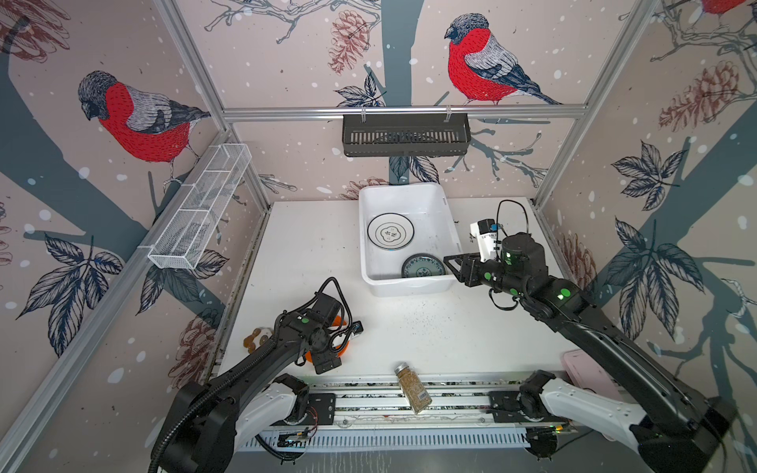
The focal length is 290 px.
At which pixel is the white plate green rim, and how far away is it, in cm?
(387, 231), 111.1 cm
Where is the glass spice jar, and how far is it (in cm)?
(419, 399), 72.3 cm
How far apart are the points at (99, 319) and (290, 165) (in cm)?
74.3
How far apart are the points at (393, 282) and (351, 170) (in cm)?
52.9
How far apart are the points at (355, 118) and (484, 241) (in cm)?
58.3
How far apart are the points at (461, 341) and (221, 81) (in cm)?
109.1
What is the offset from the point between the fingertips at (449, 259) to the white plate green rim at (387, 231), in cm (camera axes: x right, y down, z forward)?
-15.4, -6.5, 39.9
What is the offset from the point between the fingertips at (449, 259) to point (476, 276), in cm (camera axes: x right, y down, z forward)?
3.8, 2.8, -9.1
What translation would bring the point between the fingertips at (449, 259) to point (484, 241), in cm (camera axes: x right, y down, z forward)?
6.1, -4.7, -8.1
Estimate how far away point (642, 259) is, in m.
0.748
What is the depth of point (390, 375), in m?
0.806
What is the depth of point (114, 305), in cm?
55.5
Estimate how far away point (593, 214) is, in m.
0.928
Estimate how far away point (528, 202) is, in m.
1.242
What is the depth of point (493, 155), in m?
1.105
